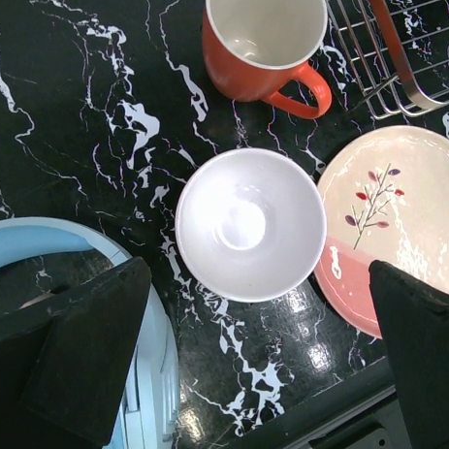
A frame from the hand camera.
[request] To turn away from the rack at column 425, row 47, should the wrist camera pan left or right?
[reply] left
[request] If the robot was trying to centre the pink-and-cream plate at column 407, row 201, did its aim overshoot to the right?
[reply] no
